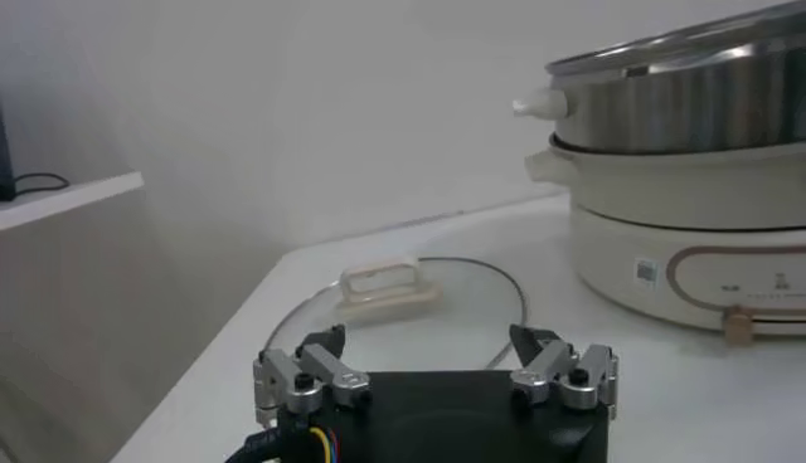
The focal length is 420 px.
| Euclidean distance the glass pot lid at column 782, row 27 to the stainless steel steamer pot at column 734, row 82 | 3.2 cm |
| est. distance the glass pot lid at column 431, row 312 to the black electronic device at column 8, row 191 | 58.1 cm |
